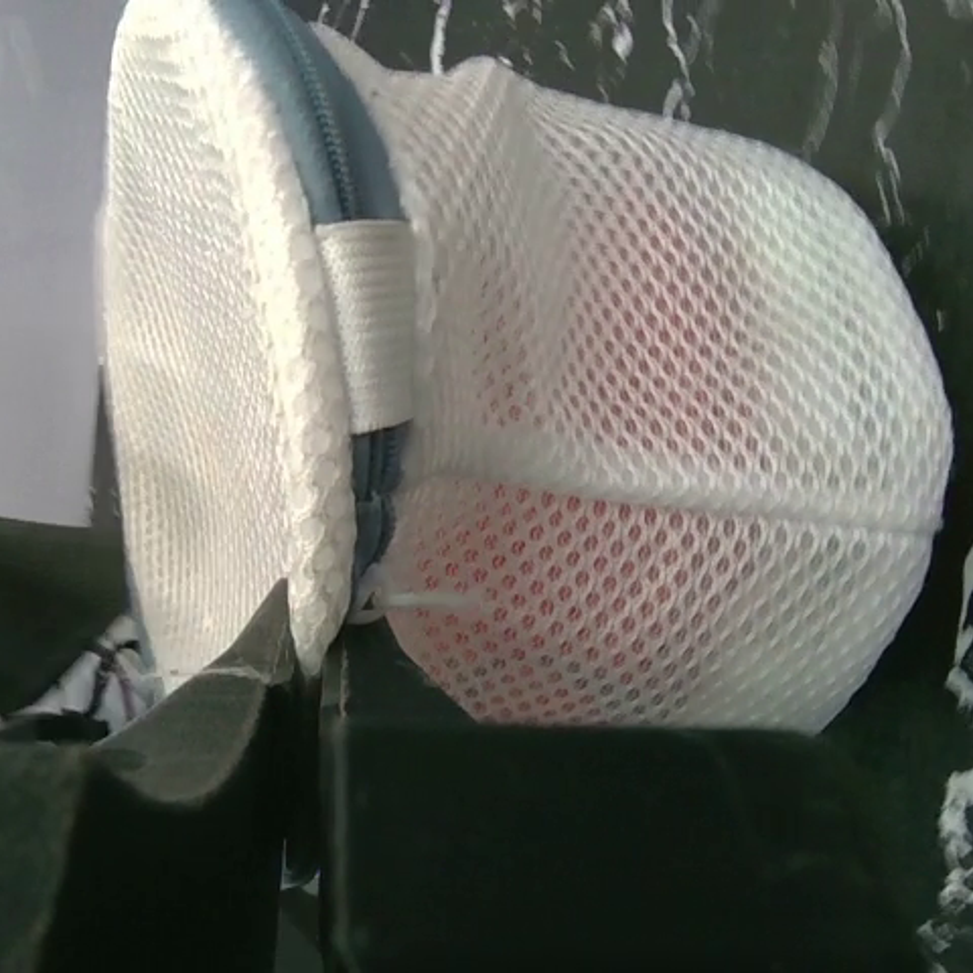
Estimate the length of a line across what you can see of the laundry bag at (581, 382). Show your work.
Actual span ~ 18.4 cm
Opposite edges: (102, 329), (949, 423)
Apparent span = sqrt((949 - 102)**2 + (423 - 329)**2) = 852 px
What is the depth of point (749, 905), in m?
0.030
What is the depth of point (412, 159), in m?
0.109
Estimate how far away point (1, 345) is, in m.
0.616
